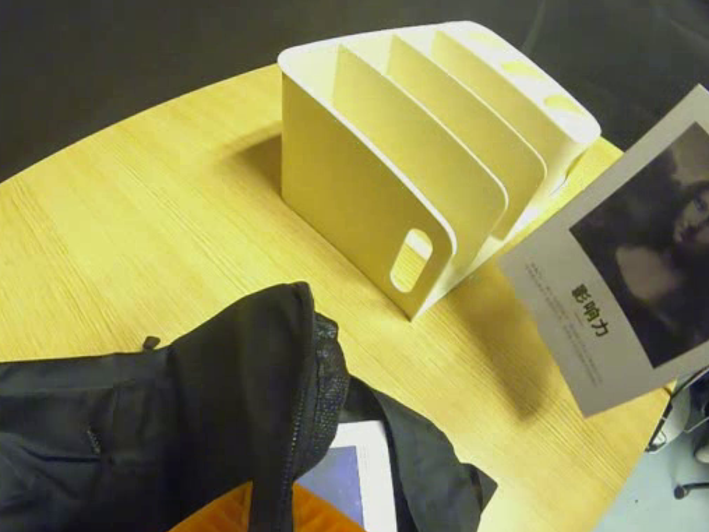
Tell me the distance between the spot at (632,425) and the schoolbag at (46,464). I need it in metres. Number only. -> 0.572
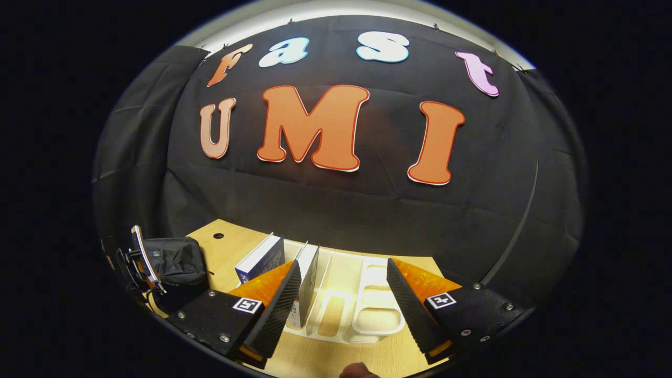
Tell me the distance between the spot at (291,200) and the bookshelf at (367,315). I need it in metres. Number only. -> 0.487
